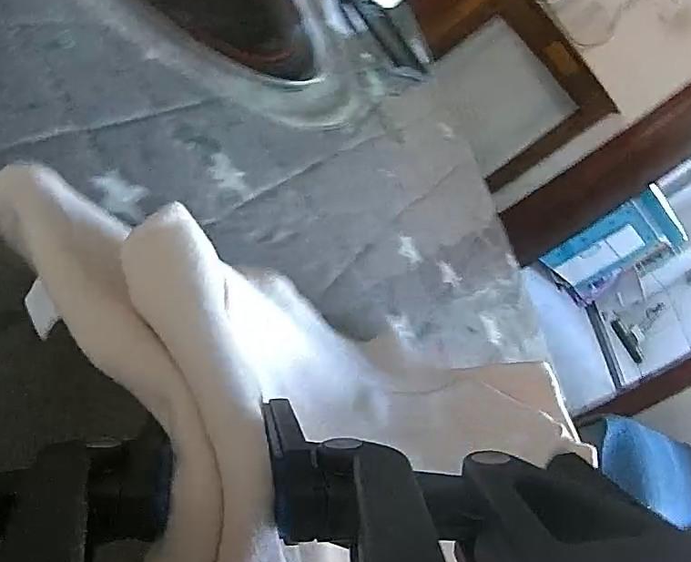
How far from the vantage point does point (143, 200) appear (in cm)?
23.8

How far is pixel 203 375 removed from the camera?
12.5 cm

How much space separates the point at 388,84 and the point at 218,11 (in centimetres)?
19.5

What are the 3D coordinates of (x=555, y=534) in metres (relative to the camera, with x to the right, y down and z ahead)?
(0.028, 0.032, 0.079)

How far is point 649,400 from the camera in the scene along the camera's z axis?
1.82 metres

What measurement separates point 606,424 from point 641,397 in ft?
2.93

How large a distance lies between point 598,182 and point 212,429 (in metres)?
2.31

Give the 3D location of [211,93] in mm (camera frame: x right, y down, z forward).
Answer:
(-64, -92, 318)

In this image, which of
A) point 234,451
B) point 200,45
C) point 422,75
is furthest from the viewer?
point 422,75

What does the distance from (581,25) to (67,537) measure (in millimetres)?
2621

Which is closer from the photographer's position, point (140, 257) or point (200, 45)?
point (140, 257)

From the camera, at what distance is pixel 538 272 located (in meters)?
3.16

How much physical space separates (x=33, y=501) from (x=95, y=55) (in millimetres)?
227

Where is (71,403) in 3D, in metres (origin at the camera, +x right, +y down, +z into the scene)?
(-0.074, 0.034, 0.172)

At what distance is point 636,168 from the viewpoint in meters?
2.18

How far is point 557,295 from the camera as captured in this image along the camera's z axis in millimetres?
3283

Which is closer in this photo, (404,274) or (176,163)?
(176,163)

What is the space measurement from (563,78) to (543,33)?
222 mm

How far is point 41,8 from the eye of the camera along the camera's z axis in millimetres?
245

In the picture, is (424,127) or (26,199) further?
(424,127)

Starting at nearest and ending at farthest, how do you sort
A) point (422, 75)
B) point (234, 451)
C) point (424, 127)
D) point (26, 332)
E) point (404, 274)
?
1. point (234, 451)
2. point (26, 332)
3. point (404, 274)
4. point (424, 127)
5. point (422, 75)

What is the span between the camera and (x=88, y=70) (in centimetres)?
25.0

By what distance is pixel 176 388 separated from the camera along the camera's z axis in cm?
12.4
